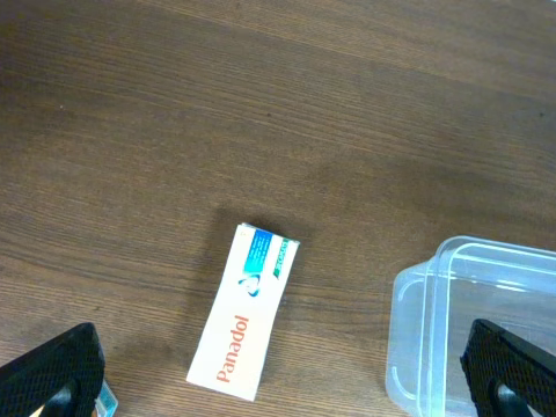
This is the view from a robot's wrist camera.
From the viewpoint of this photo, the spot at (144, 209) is 32.3 centimetres away.
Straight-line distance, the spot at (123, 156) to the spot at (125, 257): 9.0 centimetres.
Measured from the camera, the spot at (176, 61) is 36.7 centimetres away.
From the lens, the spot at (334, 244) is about 33.4 centimetres away.
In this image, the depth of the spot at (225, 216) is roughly 33.0 centimetres.
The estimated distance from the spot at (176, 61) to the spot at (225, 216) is 16.2 centimetres.
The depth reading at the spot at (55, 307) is 29.4 centimetres.
